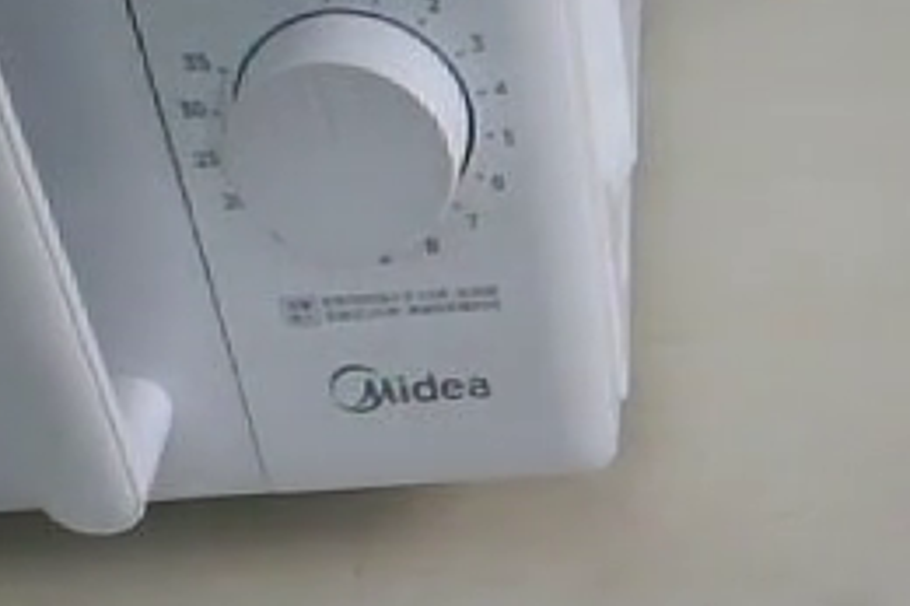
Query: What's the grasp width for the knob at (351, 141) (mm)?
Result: 49mm
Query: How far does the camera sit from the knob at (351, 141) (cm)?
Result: 32.7cm
